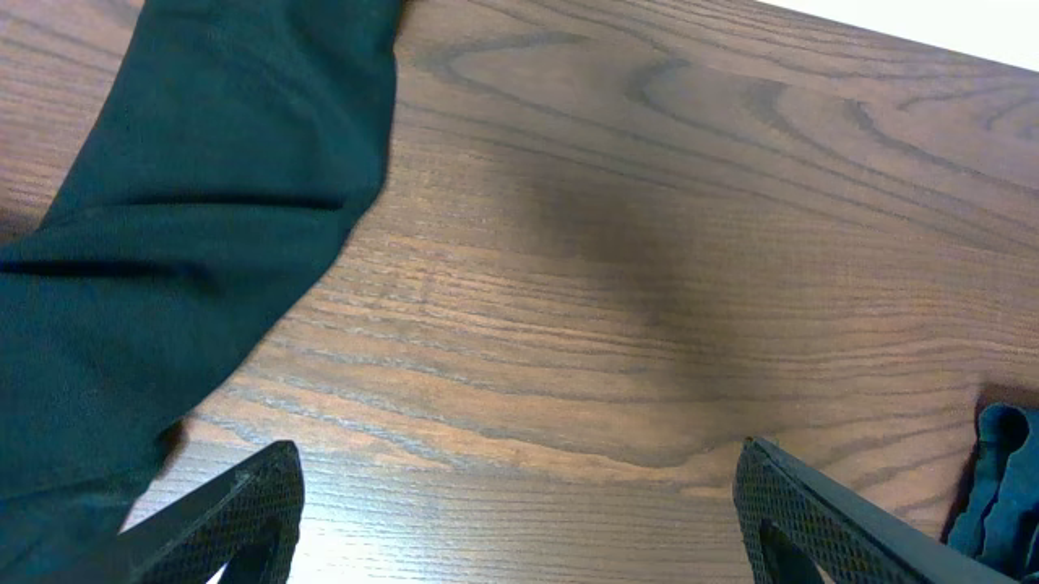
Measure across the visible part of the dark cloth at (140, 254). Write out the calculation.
Physical size ≈ 13.1 cm
Endpoints: (54, 203), (266, 329)
Size in the image = sqrt((266 - 54)^2 + (329 - 203)^2) = 247 px
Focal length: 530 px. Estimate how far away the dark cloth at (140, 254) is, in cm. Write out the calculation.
Distance = focal length * physical size / size in the image = 530 * 13.1 / 247 = 28.1 cm
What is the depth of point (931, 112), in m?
0.40
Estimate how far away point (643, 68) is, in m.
0.36
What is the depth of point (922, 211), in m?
0.38
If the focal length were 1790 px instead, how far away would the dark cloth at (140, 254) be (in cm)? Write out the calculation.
Distance = focal length * physical size / size in the image = 1790 * 13.1 / 247 = 94.9 cm
